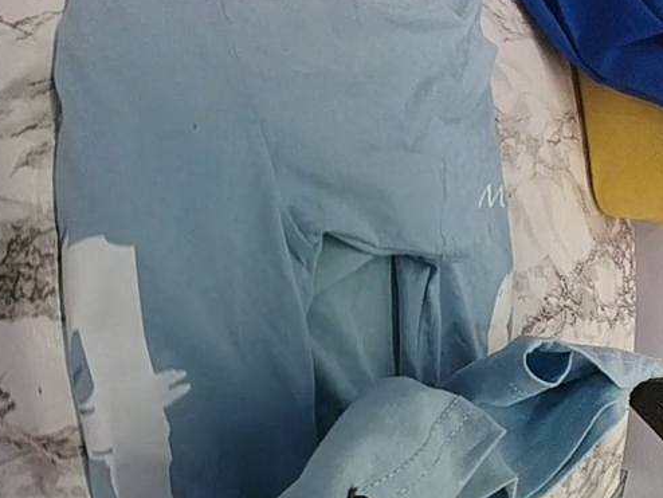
less depth (point <452, 94> vs point <286, 466>) = point <286, 466>
measured distance point <286, 466> to point <640, 181> (centimeters) = 40.6
straight-line distance point <440, 300> to point <518, 133> (centimeters) = 16.8
est. distance point <614, 294> to point <242, 341> (centimeters) = 47.5
farther from camera (point <440, 300> vs point <640, 181>) = point <640, 181>
camera proximity point <242, 341> vs point <614, 294> = point <242, 341>
